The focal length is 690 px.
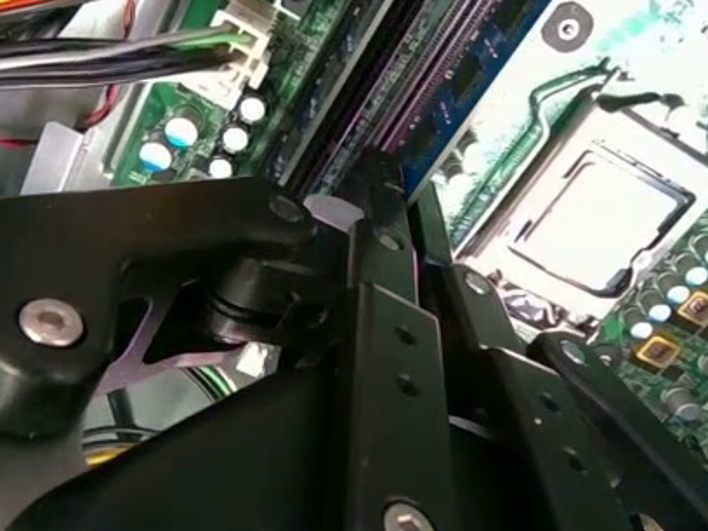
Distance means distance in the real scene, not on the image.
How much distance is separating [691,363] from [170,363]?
0.177m

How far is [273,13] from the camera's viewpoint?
149 millimetres

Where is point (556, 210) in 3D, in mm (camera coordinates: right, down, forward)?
(53, -15, 182)

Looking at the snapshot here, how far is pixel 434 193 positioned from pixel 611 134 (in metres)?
0.052

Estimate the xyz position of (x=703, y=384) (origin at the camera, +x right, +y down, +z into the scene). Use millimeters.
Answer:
(112, 38, 224)

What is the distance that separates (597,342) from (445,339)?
0.114 metres

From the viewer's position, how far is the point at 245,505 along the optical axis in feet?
0.221

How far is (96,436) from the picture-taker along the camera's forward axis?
0.241m

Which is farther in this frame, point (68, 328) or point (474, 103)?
point (474, 103)

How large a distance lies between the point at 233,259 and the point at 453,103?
75 millimetres

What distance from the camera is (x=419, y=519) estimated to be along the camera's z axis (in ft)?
0.218

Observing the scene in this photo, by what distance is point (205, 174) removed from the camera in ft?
0.562

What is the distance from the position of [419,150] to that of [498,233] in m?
0.040

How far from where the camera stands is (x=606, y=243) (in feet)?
0.616

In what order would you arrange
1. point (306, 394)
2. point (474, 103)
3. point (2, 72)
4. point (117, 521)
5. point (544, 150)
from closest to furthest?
point (117, 521), point (306, 394), point (2, 72), point (474, 103), point (544, 150)

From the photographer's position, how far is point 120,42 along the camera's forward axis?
0.120 meters

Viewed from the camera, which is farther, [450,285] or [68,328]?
[450,285]

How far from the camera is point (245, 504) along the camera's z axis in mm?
68

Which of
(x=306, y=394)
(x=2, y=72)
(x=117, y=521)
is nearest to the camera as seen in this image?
(x=117, y=521)

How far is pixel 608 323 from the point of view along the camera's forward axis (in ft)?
0.679

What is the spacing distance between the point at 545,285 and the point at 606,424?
90 mm

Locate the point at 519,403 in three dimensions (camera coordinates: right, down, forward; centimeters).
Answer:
(2.2, 1.8, 9.2)

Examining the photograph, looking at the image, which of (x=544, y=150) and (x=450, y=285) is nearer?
(x=450, y=285)
